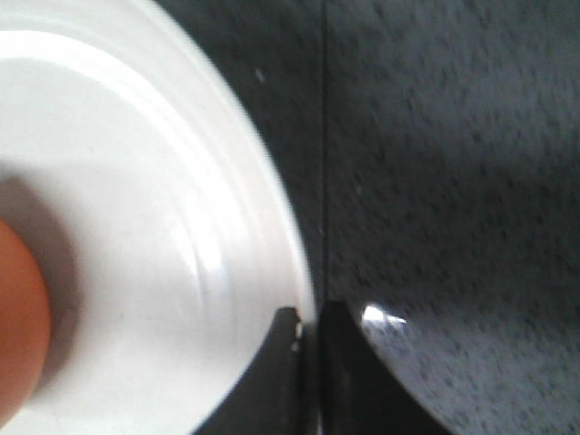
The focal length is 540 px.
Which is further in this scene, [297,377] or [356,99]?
[356,99]

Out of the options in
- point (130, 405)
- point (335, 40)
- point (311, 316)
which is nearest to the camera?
point (311, 316)

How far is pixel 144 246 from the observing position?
16.4 cm

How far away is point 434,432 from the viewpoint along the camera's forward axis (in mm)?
70

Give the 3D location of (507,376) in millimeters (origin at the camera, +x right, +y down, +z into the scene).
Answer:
(76, 56, 192)

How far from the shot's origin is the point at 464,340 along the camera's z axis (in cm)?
19.4

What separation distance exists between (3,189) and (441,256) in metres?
0.146

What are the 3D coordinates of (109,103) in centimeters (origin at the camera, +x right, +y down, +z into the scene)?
(-5.2, -3.3, 15.9)

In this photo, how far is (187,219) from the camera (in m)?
0.158

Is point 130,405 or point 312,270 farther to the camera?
point 312,270

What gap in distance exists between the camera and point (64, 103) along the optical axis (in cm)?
16.3

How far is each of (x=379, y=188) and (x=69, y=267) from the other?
0.106m

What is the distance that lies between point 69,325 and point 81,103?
0.069 m

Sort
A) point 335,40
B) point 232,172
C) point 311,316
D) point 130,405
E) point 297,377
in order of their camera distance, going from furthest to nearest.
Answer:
point 335,40, point 130,405, point 232,172, point 311,316, point 297,377

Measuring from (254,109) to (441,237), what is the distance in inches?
3.27

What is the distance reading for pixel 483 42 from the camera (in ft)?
0.602

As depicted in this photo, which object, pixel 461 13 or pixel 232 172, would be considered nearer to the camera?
pixel 232 172

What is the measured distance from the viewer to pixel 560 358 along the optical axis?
7.36 inches

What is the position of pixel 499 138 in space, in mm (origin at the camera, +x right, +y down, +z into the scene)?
(72, -27, 185)

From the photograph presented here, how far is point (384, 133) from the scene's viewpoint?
0.193 metres

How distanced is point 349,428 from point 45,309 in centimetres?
12.6

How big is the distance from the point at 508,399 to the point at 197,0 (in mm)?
183

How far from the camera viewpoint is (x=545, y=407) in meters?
0.190
